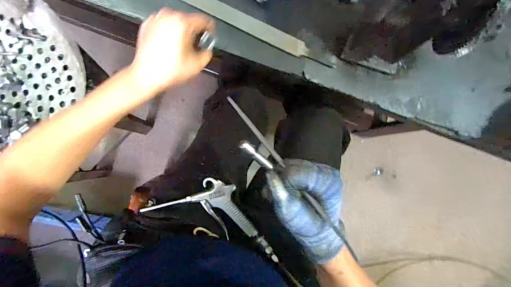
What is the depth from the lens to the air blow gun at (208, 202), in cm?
44.6
